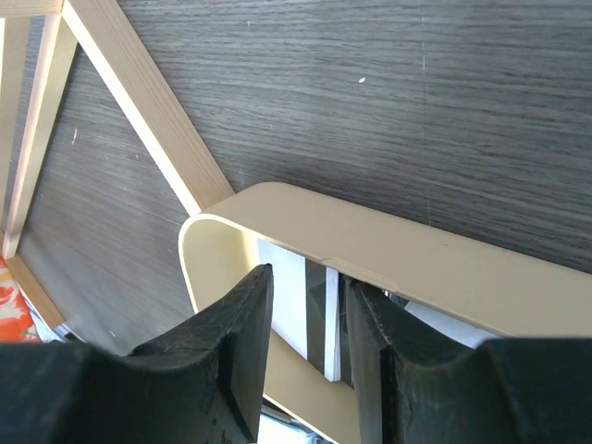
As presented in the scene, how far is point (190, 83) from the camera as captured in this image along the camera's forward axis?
19.4 centimetres

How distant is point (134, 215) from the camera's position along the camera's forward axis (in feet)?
0.997

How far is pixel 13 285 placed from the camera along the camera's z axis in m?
0.480

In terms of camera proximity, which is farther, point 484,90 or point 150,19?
point 150,19

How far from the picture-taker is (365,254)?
127 mm

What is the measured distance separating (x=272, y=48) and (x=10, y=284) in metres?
0.480

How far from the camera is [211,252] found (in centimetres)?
19.1

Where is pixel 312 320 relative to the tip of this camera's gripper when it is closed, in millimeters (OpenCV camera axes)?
(3, 25, 34)

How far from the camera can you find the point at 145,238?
30.9 centimetres

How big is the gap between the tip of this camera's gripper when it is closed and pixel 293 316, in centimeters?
5.1

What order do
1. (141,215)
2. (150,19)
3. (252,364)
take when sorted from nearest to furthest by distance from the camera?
(252,364) < (150,19) < (141,215)

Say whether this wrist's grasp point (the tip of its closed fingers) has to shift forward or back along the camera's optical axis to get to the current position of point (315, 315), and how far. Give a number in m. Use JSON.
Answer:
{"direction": "forward", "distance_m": 0.031}

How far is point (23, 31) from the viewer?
0.208 m

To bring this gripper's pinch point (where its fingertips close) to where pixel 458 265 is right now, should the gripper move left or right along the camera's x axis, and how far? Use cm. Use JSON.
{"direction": "right", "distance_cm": 4.5}

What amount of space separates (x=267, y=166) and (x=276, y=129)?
0.76 inches

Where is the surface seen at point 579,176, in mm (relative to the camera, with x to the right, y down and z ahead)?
(78, -13, 106)

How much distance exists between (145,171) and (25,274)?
1.719ft

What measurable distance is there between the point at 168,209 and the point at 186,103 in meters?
0.085

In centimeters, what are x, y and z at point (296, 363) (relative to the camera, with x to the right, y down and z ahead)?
(0.1, 7.3, 20.4)

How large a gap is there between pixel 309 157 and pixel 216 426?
11.8 centimetres

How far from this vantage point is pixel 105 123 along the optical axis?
0.876 ft

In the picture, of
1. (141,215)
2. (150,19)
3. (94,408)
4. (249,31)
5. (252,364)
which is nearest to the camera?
(94,408)

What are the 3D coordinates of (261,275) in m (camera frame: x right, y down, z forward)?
(-0.011, 0.018, 0.134)

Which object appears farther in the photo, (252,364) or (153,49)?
(153,49)

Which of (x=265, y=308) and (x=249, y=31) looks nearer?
(x=265, y=308)

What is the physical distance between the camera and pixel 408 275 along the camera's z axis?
0.386ft

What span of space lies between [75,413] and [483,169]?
0.122 m
